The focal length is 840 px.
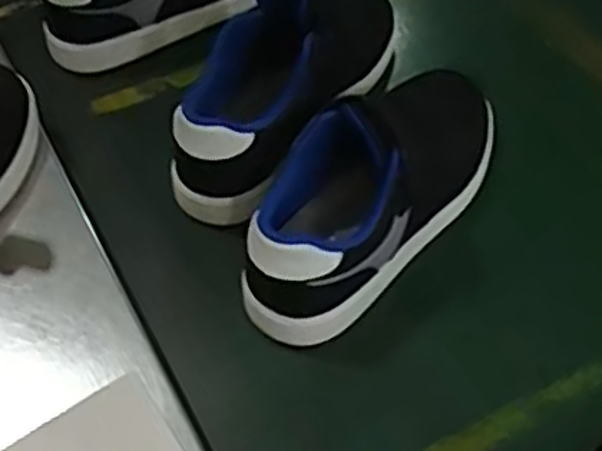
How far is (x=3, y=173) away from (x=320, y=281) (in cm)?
21.1

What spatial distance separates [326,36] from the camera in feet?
1.758

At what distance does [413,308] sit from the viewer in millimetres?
527

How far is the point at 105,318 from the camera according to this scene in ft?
1.629

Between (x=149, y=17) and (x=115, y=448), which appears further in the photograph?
(x=149, y=17)

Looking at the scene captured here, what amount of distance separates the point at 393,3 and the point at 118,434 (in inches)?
15.08

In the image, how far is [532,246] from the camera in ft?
1.786

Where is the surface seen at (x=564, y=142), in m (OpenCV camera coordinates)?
(0.180, -0.057, 0.592)

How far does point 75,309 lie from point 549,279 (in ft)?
0.959

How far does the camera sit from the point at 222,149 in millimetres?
497

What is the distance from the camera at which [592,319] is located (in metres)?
0.527

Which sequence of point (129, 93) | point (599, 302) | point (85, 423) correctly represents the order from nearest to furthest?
1. point (85, 423)
2. point (599, 302)
3. point (129, 93)

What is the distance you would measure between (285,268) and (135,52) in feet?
0.808

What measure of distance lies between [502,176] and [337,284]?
16.4 cm

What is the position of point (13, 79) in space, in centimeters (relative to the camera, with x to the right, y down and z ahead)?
(-18.0, -9.2, 51.2)

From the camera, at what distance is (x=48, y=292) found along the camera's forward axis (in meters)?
0.490

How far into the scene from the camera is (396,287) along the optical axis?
529 millimetres

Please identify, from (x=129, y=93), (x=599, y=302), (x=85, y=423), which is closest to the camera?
(x=85, y=423)

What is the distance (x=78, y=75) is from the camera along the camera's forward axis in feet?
1.944

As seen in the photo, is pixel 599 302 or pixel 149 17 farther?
pixel 149 17

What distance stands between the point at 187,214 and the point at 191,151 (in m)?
0.055

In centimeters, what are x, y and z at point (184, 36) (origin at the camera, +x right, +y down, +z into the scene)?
(-8.8, -14.2, 62.1)

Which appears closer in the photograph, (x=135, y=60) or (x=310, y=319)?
(x=310, y=319)
